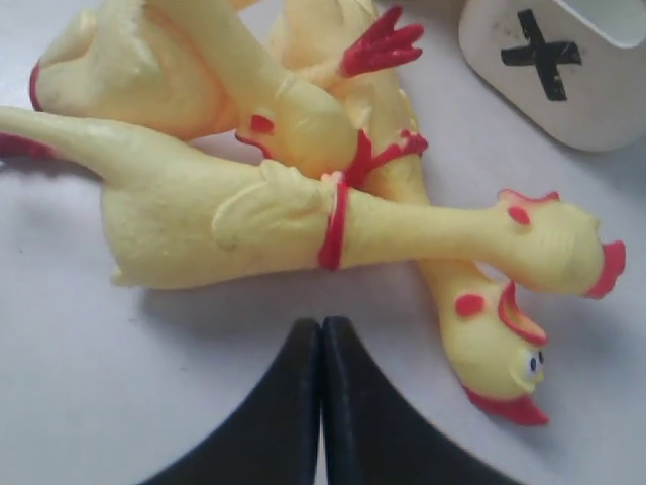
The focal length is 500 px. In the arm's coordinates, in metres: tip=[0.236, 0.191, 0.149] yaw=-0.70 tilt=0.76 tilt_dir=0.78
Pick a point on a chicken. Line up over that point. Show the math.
Chicken: at (194, 217)
Going straight down, the gripper lands at: (287, 397)
Offset right in the image ≈ -0.050 m
Offset up in the image ≈ 0.073 m
Image right, in the arm's axes = (cos(yaw), sin(yaw)) = (cos(-0.70), sin(-0.70)) = (0.765, -0.644)
Image up, in the arm's axes = (-sin(yaw), cos(yaw)) = (0.644, 0.765)
Move = offset right * image right + offset up * image up = -0.050 * (0.765, -0.644) + 0.073 * (0.644, 0.765) = (0.009, 0.088) m
Goal = tip + move = (0.236, 0.191) + (0.009, 0.088) = (0.245, 0.279) m
Distance to move = sqrt(0.009^2 + 0.088^2) = 0.088 m
Lined up before moving (within 0.02 m)? 0.088 >= 0.02, so no
